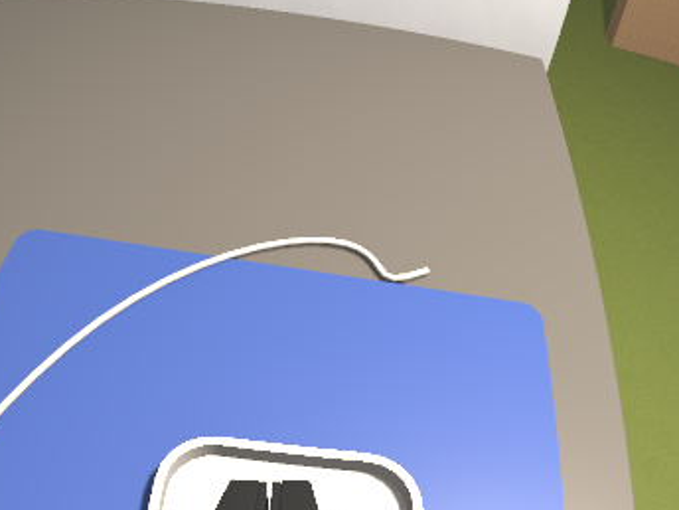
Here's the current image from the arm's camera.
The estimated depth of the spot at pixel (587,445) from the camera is 39.3 cm.
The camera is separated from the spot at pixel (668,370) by 124.3 cm.
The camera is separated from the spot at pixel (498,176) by 57.5 cm.
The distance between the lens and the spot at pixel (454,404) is 40.2 cm.
